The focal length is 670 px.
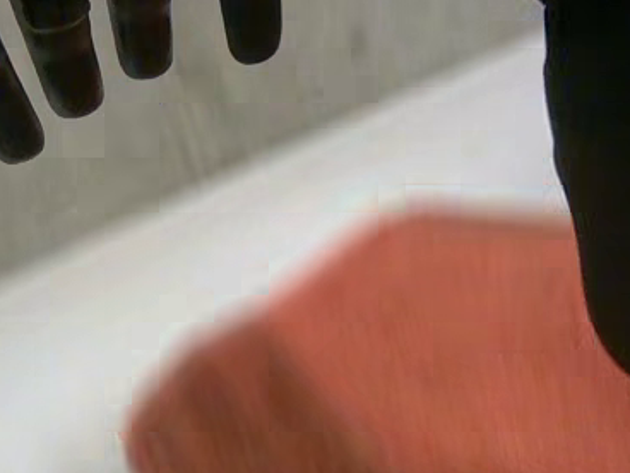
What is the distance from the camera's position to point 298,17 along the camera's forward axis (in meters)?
0.71

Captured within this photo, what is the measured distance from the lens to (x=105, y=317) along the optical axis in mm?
508

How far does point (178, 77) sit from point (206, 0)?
0.252 ft

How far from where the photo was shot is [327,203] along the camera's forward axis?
60.8 cm

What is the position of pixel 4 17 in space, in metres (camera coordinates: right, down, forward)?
(-0.262, -0.184, 0.566)

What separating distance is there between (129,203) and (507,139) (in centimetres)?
36.2

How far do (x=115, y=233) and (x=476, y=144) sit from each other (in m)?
0.35

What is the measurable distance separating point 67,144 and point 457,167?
1.164 feet

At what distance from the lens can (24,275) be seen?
2.018ft

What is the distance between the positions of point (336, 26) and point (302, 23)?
41 mm

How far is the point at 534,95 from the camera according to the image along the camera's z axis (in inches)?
28.90

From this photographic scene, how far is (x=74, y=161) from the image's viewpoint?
622 millimetres

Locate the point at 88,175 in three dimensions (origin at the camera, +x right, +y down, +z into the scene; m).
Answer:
(-0.215, -0.057, 0.630)

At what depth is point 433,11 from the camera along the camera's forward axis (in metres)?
0.79

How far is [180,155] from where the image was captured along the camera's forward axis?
2.202 ft

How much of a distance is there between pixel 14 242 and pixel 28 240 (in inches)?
0.48

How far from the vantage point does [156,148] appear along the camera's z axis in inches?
25.93

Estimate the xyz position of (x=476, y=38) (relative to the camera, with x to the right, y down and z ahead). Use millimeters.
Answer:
(187, -229, 822)
